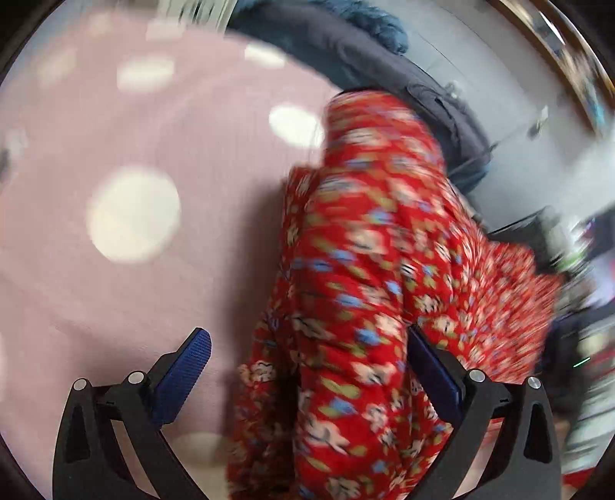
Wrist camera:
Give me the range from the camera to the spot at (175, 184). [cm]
15.5 cm from the camera.
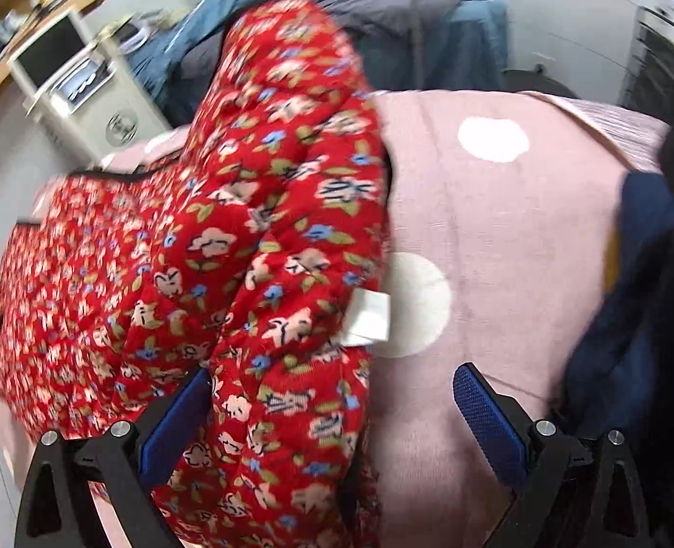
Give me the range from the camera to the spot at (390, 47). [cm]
56.7 cm from the camera.
